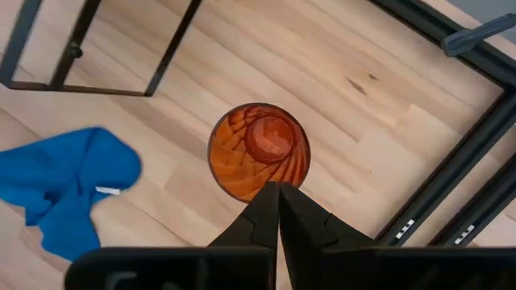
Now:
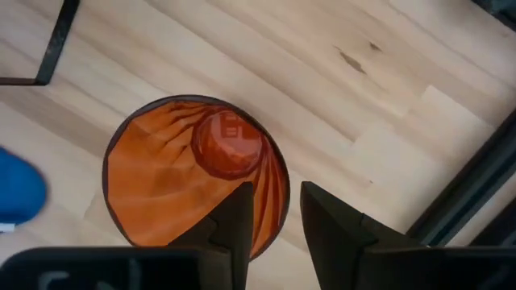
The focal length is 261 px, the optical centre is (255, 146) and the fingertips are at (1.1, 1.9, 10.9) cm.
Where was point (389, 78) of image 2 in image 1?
[383, 98]
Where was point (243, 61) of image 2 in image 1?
[281, 83]
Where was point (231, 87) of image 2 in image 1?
[272, 99]
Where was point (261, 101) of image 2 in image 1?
[292, 110]
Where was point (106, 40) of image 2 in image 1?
[191, 68]
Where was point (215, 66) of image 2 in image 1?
[262, 85]
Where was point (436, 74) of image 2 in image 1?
[417, 96]
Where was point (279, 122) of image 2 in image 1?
[305, 125]
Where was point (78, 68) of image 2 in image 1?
[171, 85]
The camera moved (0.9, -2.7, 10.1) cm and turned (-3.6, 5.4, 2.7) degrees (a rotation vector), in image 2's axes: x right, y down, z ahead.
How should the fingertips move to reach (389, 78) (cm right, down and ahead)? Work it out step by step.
Match in image 1: (383, 98)
Lens distortion: small
With the camera's turn undone = (383, 98) rotated by (3.6, -5.4, -2.7) degrees = (353, 78)
Disparity in x = 353 - 389 = -36 px
Pixels from centre = 353 - 255 = 98 px
Depth = (focal length * move right - pixels from centre * move ahead) / disparity = (261 * 0.9 - 98 * 10.1) / (-36) = (234.9 - 989.8) / (-36) = -754.9 / (-36) = 21.0 cm
Right of the camera = (x - centre x) * depth / focal length = (389 - 255) * 21.0 / 261 = 10.8 cm
Down from the camera = (y - centre y) * depth / focal length = (78 - 146) * 21.0 / 261 = -5.5 cm
From the fingertips = (right, down, depth) - fingertips = (10.8, -5.5, 21.0) - (1.1, 1.9, 10.9) = (9.7, -7.4, 10.1) cm
Would the fingertips close on that exact spot? no
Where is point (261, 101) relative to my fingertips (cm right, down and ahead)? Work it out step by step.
Match in image 1: (292, 110)
Lens distortion: small
With the camera's turn undone = (292, 110) rotated by (3.6, -5.4, -2.7) degrees = (265, 92)
Disparity in y = 92 - 101 = -9 px, too small to triangulate
Depth by eye: about 22.2 cm
Right of the camera = (x - centre x) * depth / focal length = (261 - 255) * 22.2 / 261 = 0.5 cm
Down from the camera = (y - centre y) * depth / focal length = (101 - 146) * 22.2 / 261 = -3.8 cm
From the fingertips = (right, down, depth) - fingertips = (0.5, -3.8, 22.2) - (1.1, 1.9, 10.9) = (-0.6, -5.7, 11.3) cm
Would the fingertips close on that exact spot? no
